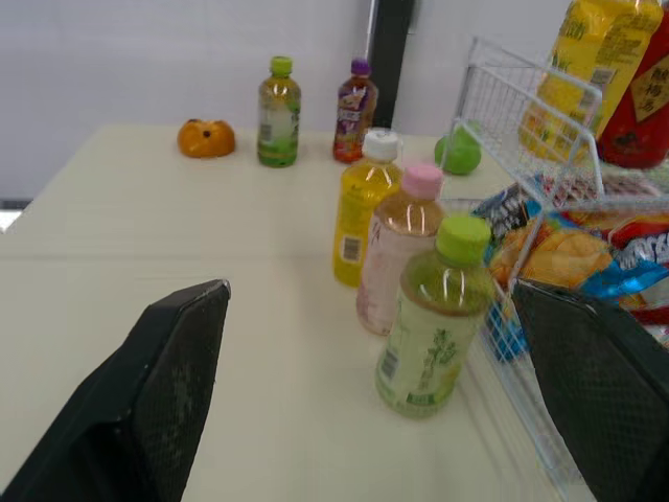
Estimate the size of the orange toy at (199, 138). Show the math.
Real span ≈ 8.4 cm
Opposite edges: (178, 138), (234, 138)
Span in pixels = 234 - 178 = 56 px
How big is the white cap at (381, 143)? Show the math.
Real span ≈ 2.9 cm
Opposite edges: (363, 140), (397, 147)
Span in pixels = √((397 - 363)² + (147 - 140)²) = 35 px
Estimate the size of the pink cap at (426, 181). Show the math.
Real span ≈ 2.8 cm
Opposite edges: (404, 176), (441, 185)
Span in pixels = √((441 - 404)² + (185 - 176)²) = 38 px
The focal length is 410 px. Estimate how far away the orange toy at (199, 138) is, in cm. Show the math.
Depth = focal length × real span / span in pixels = 410 × 8.4 / 56 = 61.5 cm
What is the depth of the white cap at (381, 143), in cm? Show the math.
Depth = focal length × real span / span in pixels = 410 × 2.9 / 35 = 34.0 cm
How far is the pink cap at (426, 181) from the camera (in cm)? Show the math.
Depth = focal length × real span / span in pixels = 410 × 2.8 / 38 = 30.2 cm
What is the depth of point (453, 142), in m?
0.65
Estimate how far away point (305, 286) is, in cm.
41.7
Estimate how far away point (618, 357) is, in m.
0.07
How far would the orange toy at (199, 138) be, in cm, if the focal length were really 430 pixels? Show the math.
Depth = focal length × real span / span in pixels = 430 × 8.4 / 56 = 64.5 cm
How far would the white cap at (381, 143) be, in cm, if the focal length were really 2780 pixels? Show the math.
Depth = focal length × real span / span in pixels = 2780 × 2.9 / 35 = 230.3 cm
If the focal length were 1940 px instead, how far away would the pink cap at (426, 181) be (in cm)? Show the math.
Depth = focal length × real span / span in pixels = 1940 × 2.8 / 38 = 142.9 cm
